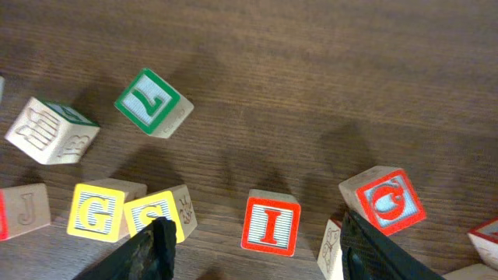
Operator: Switching this landscape shot to portrait by rotating it 90 degrees to the left, is the block @ x=52, y=132 below or above the cube @ x=274, y=207?
Robot: Below
Operator: If a tool must reach the cube @ x=274, y=207 from the side not facing the block @ x=52, y=132, is that right or left, from the camera's view?
Robot: Right
